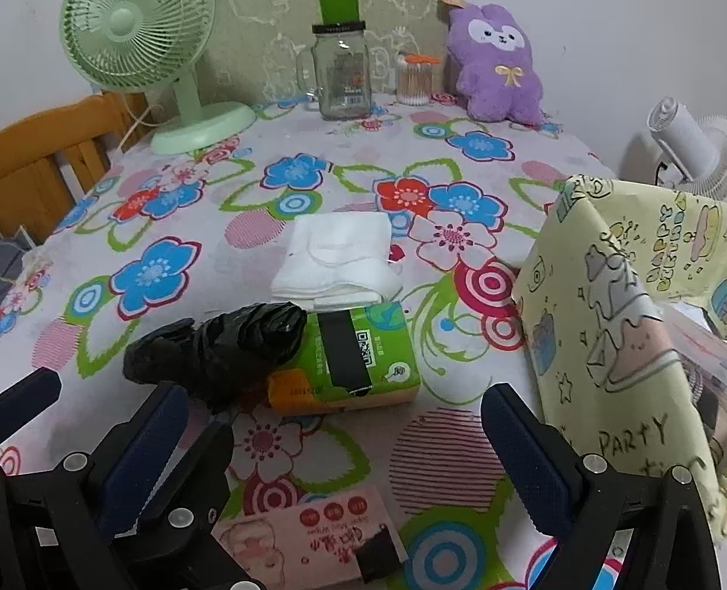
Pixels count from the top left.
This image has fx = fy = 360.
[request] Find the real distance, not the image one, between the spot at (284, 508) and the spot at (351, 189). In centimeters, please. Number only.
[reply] 26.4
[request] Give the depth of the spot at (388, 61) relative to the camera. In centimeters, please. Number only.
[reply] 51.2
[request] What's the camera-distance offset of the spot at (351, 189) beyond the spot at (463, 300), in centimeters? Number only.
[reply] 9.3
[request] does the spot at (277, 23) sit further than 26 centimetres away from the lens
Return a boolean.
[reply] true
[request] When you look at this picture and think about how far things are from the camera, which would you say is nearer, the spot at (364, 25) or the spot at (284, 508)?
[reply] spot at (284, 508)
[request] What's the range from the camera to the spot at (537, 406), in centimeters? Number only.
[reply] 17.2
